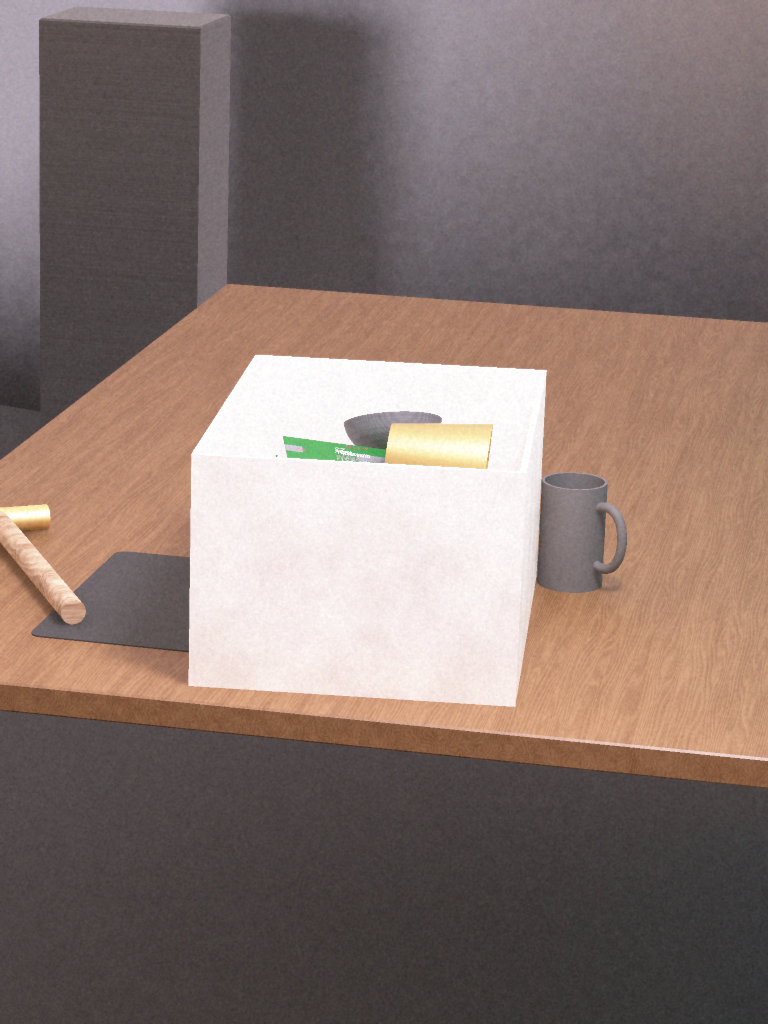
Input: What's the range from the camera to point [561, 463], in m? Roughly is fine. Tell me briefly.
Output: From the viewpoint of this photo, point [561, 463] is 3.4m away.
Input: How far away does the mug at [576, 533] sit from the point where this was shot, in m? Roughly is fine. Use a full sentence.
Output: The camera sees the mug at [576, 533] at a depth of 2.9m.
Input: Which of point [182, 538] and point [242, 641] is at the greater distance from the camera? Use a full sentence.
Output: Of point [182, 538] and point [242, 641], the one with the larger depth is point [182, 538].
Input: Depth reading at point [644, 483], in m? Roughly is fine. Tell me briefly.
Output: The range from the camera to point [644, 483] is 3.3m.
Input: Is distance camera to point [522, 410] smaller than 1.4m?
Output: no
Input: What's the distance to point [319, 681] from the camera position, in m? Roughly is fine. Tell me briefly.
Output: By my estimate, point [319, 681] is 2.6m from the camera.
